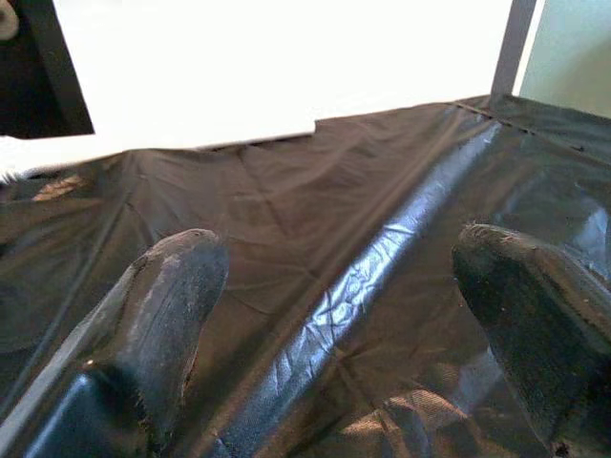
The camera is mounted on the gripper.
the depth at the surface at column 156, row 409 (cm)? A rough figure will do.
6
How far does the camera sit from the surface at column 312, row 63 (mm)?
662
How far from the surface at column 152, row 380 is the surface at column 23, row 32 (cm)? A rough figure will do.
66
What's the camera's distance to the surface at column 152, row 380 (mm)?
62
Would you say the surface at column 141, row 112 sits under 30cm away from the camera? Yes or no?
No.
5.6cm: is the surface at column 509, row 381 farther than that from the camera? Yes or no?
Yes.
